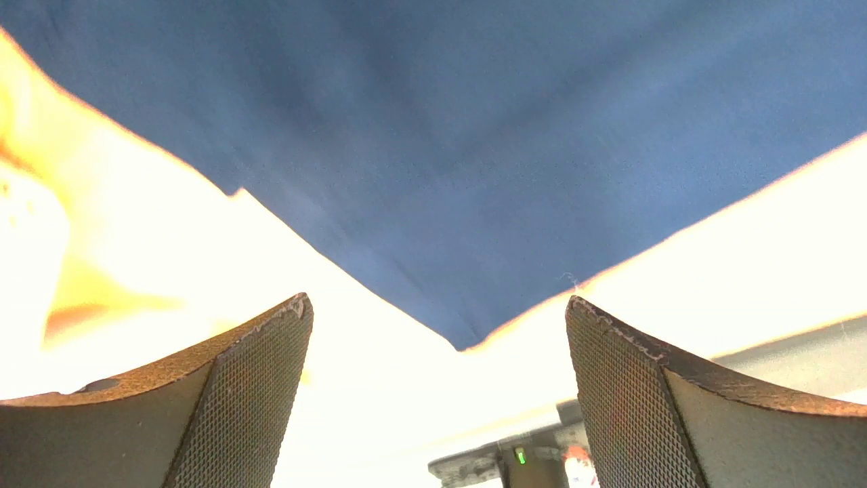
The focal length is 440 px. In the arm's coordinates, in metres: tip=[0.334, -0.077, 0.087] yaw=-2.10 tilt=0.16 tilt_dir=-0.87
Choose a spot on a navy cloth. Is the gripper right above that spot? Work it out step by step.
Navy cloth: at (483, 141)
Spot straight below the gripper: (430, 173)
Offset right in the picture: about 0.024 m
Offset up in the picture: about 0.016 m
Picture right, in the arm's axes = (cos(yaw), sin(yaw)) = (cos(-2.10), sin(-2.10)) = (-0.505, -0.863)
Picture up, in the arm's axes = (-sin(yaw), cos(yaw)) = (0.863, -0.505)
Move = offset right * picture right + offset up * picture up = 0.024 * (-0.505, -0.863) + 0.016 * (0.863, -0.505) = (0.002, -0.029) m
New position = tip + move = (0.334, -0.077) + (0.002, -0.029) = (0.336, -0.106) m
Length of the move = sqrt(0.002^2 + (-0.029)^2) = 0.029 m
Lined up (within 0.02 m)? 0.029 >= 0.02, so no
